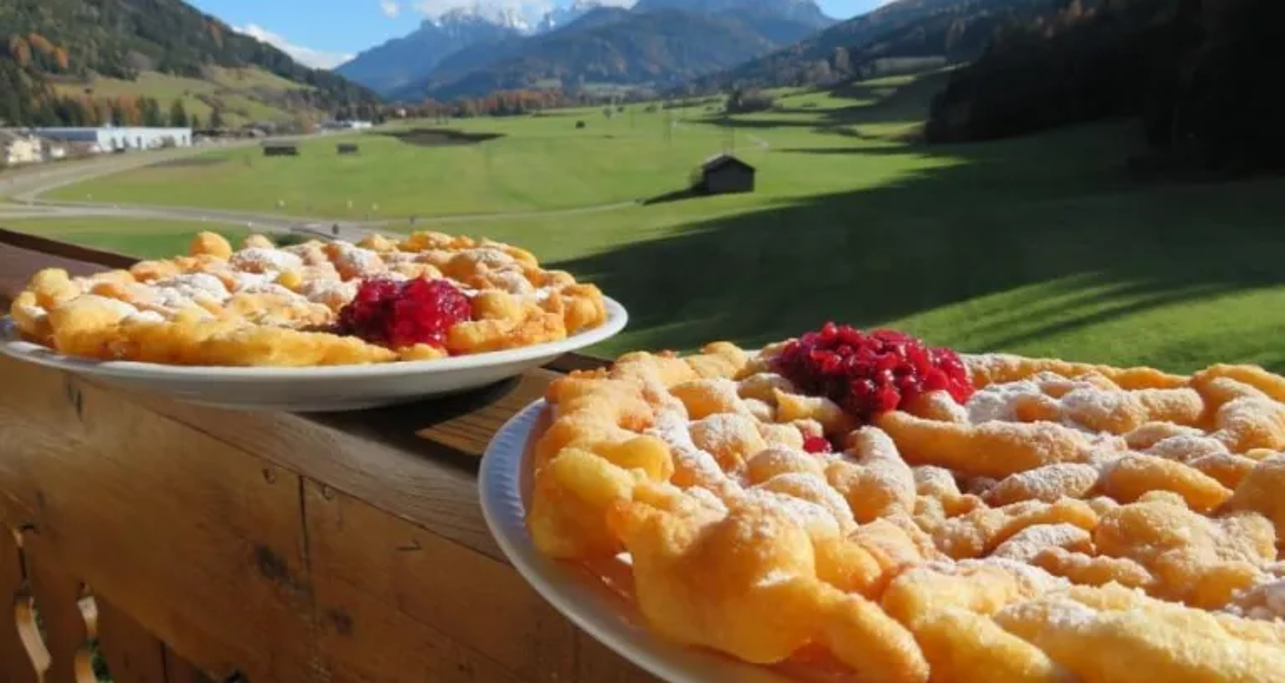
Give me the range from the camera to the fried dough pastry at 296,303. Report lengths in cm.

62.4

